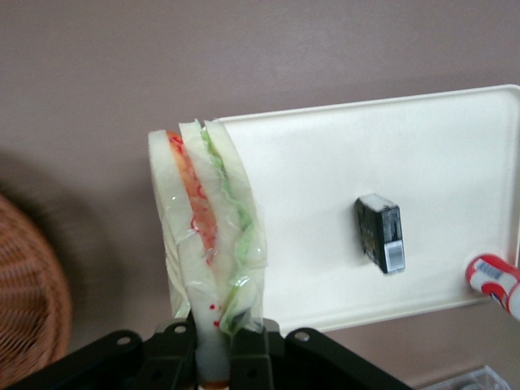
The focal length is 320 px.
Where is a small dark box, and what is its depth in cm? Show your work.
Pixel: (379, 234)
Edge pixels: (374, 194), (387, 274)
Apparent size = √((387 − 374)² + (274 − 194)²) = 81 px
Physical size ≈ 8.8 cm
Distance from the camera = focal length × physical size ÷ apparent size = 320 × 8.8 ÷ 81 = 34.8 cm
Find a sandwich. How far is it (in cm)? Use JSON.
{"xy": [208, 240], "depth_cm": 12.8}
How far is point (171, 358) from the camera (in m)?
0.09
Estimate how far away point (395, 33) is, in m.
0.33
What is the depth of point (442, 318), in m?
0.42
